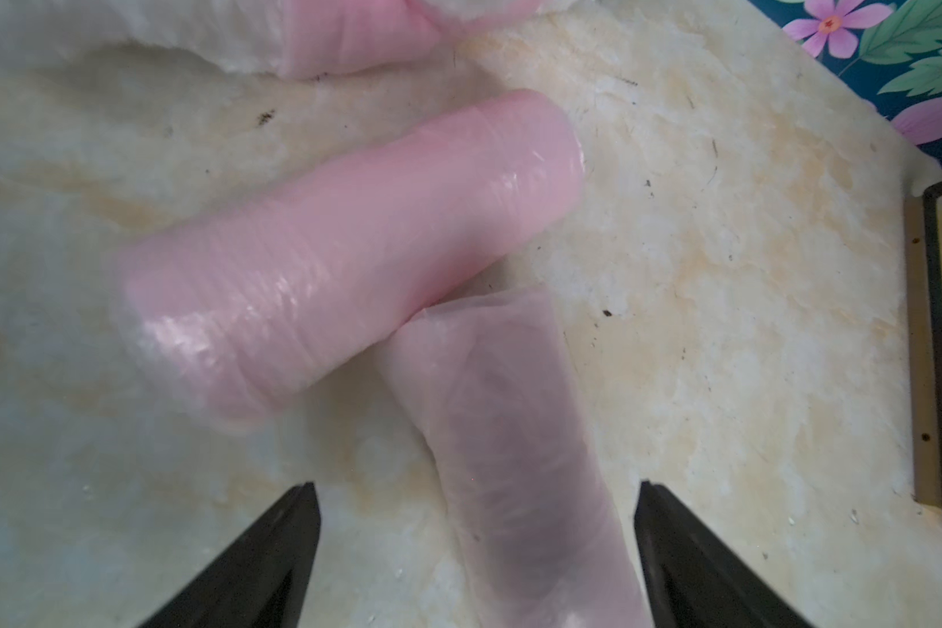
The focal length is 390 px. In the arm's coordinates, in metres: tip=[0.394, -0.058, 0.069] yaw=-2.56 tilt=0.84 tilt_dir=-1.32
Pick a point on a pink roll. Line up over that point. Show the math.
Pink roll: pixel (518, 445)
Where the gripper would land: (469, 495)
Error right in the image ≈ 0.013 m
Error up in the image ≈ 0.012 m
Image right, in the arm's axes = (cos(yaw), sin(yaw)) = (cos(-2.56), sin(-2.56)) = (-0.836, -0.549)
Image up, in the arm's axes = (-sin(yaw), cos(yaw)) = (0.549, -0.836)
Move = error right × image right + error up × image up = 0.013 × (-0.836, -0.549) + 0.012 × (0.549, -0.836) = (-0.004, -0.017) m
New position = tip + move = (0.394, -0.058) + (-0.004, -0.017) = (0.390, -0.075) m
Length of the move = √((-0.004)² + (-0.017)²) = 0.017 m
Lined up to begin with (within 0.02 m)? 0.017 < 0.02, so yes
